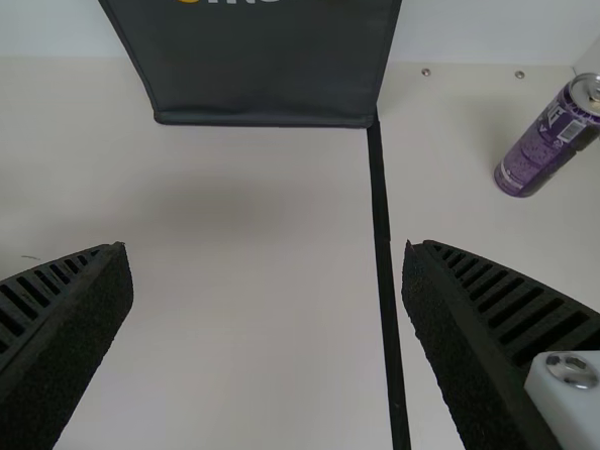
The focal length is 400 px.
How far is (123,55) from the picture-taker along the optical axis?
22.70 inches

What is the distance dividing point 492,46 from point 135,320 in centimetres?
59.3

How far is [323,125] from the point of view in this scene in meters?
0.530

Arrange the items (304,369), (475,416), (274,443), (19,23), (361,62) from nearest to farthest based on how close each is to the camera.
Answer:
(475,416) < (274,443) < (304,369) < (361,62) < (19,23)

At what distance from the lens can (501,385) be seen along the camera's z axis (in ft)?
0.215

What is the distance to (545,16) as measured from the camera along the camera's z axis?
0.523 meters

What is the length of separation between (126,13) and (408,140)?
360 mm

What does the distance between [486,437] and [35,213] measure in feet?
1.758

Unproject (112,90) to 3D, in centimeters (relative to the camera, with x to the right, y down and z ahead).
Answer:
(-26.3, -19.0, 55.2)

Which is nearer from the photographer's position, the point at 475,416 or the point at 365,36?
the point at 475,416

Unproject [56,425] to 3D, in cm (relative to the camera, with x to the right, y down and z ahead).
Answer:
(-4.7, 3.9, 7.6)

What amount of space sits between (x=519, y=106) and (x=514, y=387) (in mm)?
603

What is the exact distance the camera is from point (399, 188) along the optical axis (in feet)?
1.642

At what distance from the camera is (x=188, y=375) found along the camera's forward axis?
40.0 centimetres

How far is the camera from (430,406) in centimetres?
39.6

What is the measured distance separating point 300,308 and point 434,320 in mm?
350

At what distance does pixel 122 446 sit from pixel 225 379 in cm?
11.2

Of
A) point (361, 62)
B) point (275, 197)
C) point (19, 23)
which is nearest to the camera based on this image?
point (361, 62)

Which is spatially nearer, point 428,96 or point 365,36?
point 365,36

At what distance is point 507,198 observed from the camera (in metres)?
0.500

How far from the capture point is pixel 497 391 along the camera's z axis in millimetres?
65

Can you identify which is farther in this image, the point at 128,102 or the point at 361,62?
the point at 128,102

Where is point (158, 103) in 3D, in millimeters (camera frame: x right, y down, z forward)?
(-181, -155, 502)
